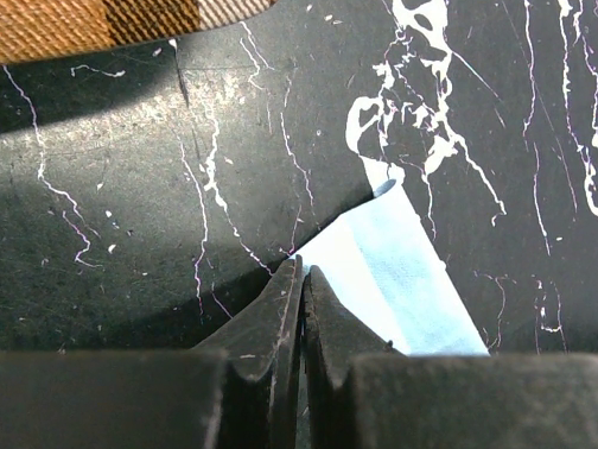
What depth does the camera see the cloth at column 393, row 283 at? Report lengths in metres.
0.170 m
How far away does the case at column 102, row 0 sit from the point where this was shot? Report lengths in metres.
0.074 m
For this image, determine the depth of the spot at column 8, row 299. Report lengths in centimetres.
11.5 cm
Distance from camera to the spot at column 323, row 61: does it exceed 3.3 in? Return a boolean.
true
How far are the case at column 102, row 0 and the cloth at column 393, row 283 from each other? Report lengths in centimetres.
13.0 cm
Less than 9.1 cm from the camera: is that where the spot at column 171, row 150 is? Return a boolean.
false
